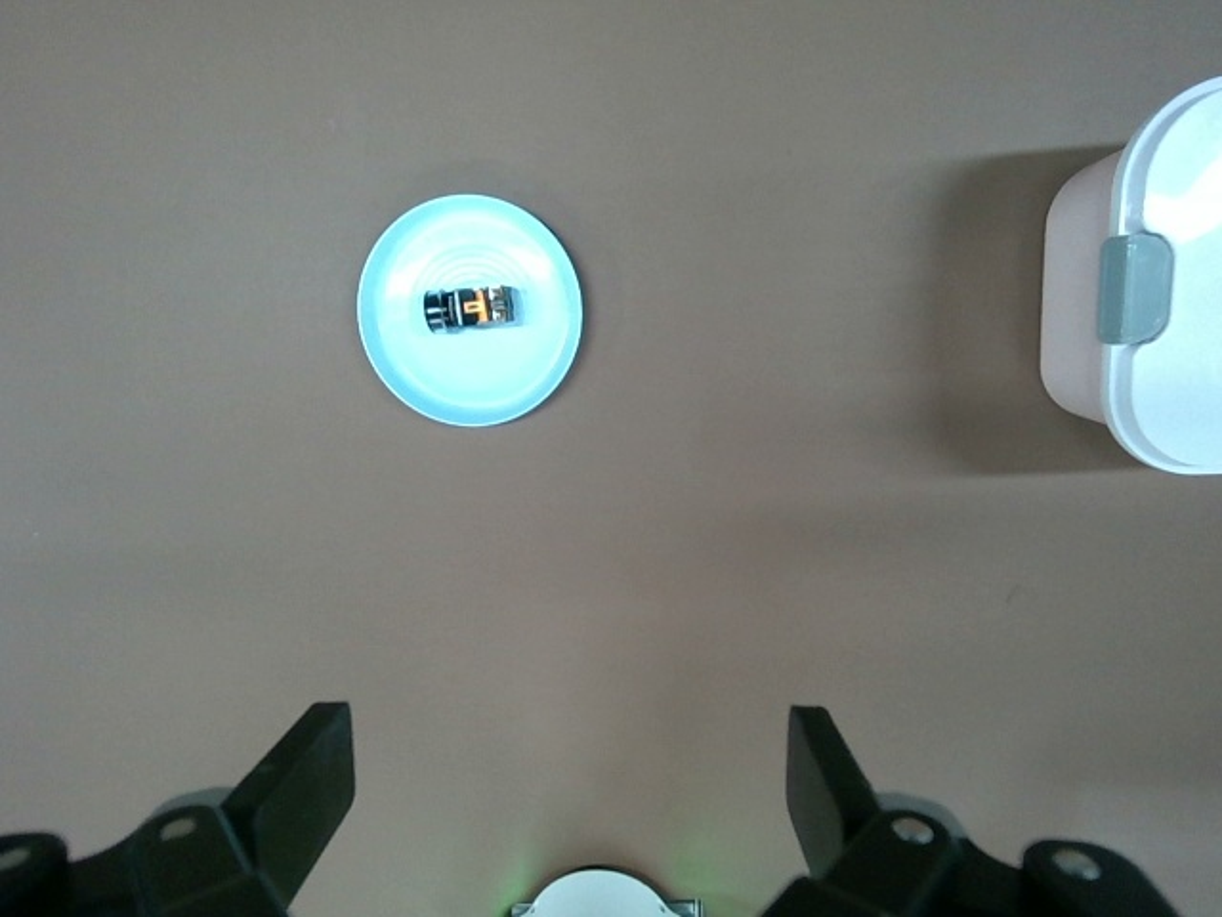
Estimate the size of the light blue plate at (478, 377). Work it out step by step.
Physical size ≈ 18.6 cm
Edges: (469, 195), (469, 425)
Size in the image = 425 − 195 = 230 px
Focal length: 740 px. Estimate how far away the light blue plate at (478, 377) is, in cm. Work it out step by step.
Distance from the camera = focal length × physical size / size in the image = 740 × 18.6 / 230 = 59.8 cm
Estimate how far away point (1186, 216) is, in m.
0.437
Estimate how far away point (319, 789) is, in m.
0.135
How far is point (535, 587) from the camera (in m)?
0.665
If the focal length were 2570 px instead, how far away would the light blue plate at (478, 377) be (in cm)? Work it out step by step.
Distance from the camera = focal length × physical size / size in the image = 2570 × 18.6 / 230 = 207.8 cm
